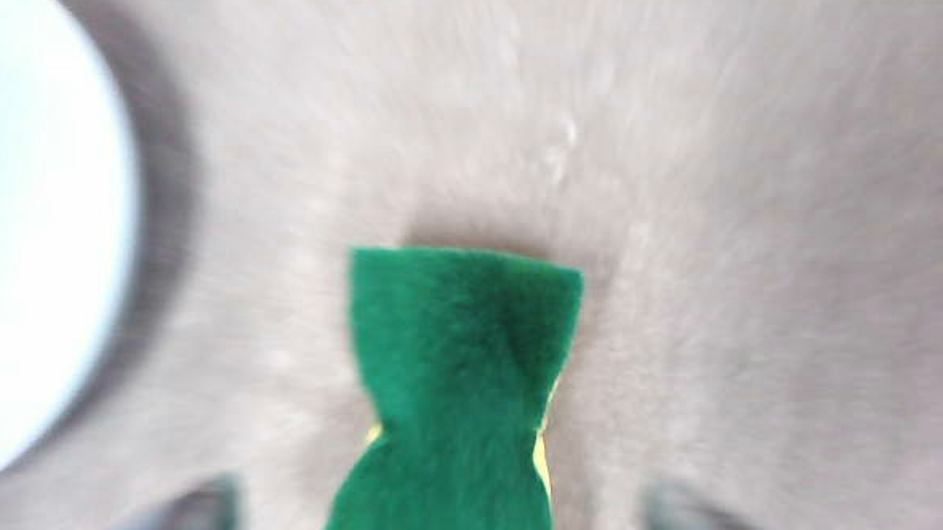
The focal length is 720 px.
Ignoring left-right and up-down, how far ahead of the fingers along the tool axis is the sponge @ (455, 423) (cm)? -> 6.4
